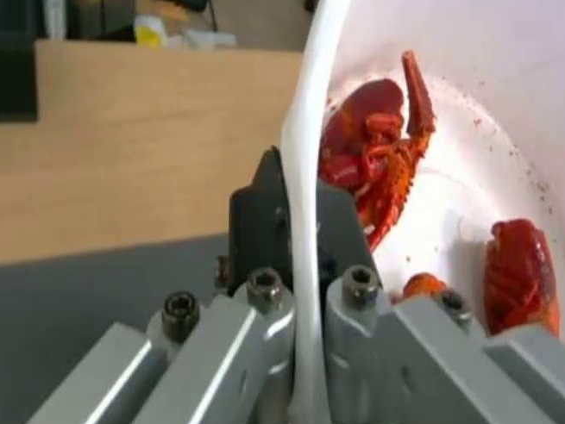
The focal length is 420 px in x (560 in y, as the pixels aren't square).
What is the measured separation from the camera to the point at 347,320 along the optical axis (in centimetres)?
9.8

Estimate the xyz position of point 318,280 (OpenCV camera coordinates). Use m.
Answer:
(0.009, 0.013, 0.109)

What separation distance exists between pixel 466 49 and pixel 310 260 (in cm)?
16.7

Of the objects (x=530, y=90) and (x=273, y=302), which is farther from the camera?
(x=530, y=90)

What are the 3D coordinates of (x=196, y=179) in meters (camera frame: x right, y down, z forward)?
(-0.112, -0.032, 0.534)

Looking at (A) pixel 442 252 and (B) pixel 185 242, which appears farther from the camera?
(B) pixel 185 242

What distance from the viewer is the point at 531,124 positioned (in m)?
0.239

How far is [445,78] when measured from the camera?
9.36 inches

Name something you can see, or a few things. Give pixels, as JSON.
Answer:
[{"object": "shells", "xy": [375, 152]}]

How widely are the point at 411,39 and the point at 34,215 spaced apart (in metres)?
0.401

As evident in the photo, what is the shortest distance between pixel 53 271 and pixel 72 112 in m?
0.175

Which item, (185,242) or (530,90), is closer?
(530,90)

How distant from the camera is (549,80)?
22.7 cm

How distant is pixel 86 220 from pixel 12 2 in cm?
20.3

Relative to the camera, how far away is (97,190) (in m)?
0.473

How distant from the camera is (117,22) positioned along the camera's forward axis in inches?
32.59

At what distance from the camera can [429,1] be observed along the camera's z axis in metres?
0.206

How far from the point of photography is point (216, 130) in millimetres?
589
